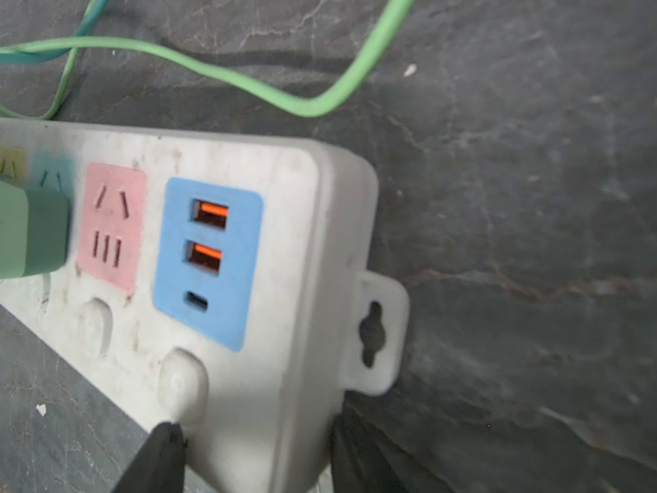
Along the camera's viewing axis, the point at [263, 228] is 8.3 centimeters out.
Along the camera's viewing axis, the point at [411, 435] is 10.2 centimeters out.
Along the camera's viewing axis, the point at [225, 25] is 12.5 centimeters out.
